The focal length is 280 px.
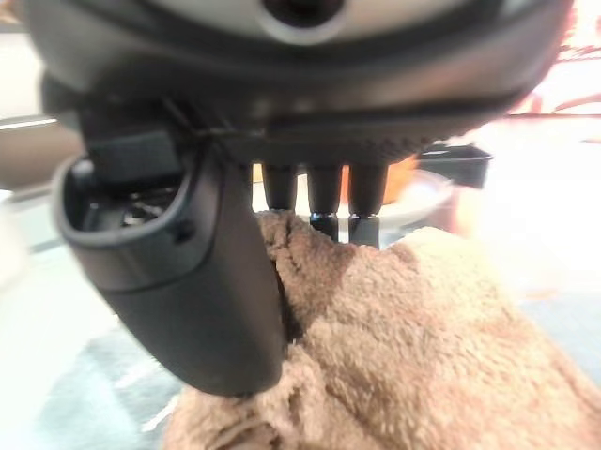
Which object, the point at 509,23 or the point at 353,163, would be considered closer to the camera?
the point at 509,23

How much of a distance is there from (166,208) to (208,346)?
34 millimetres

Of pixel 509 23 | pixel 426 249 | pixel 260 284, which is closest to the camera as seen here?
pixel 509 23

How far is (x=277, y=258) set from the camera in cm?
9.3

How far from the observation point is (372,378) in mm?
76

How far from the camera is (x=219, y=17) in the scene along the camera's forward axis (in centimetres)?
3.9

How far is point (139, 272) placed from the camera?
0.050 meters

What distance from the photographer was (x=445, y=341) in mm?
80

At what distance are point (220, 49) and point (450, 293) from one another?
8.8 centimetres

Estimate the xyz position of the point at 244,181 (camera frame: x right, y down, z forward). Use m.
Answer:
(-0.013, -0.012, 0.068)

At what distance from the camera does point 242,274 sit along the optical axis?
0.203ft

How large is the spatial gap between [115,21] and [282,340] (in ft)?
0.251

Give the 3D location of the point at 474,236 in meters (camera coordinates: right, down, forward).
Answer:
(0.171, 0.005, 0.271)

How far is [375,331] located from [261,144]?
0.196ft

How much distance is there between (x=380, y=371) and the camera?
0.249 feet

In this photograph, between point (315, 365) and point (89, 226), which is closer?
point (89, 226)

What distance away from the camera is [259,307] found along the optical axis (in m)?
0.069

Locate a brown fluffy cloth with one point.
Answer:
[423,348]
